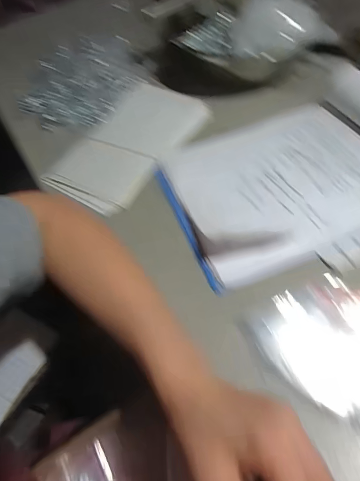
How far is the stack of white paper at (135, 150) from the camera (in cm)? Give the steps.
Edges: (76, 200), (181, 94)
Physical size ~ 22.5 cm
Size in the image = sqrt((181 - 76)**2 + (200 - 94)**2) = 149 px
Focal length ~ 330 px
Depth = focal length * physical size / size in the image = 330 * 22.5 / 149 = 49.8 cm
